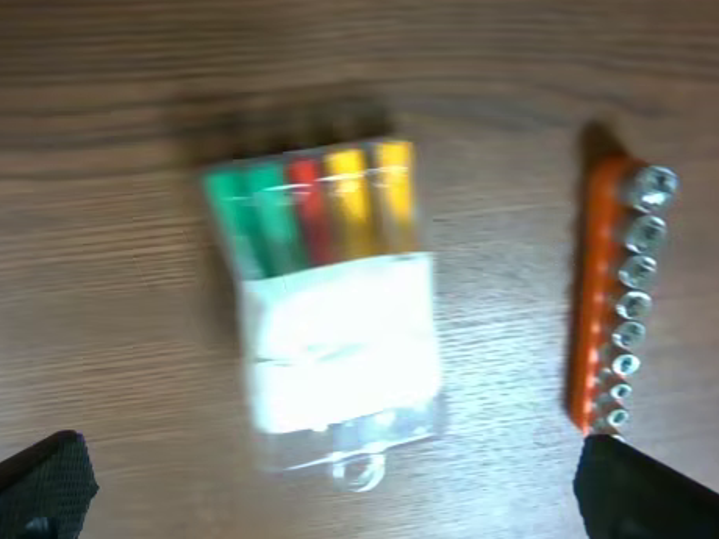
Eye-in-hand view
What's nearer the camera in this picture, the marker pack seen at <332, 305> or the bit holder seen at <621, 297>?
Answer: The marker pack.
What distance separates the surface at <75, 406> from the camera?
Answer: 0.184 meters.
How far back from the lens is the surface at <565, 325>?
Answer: 0.213 meters.
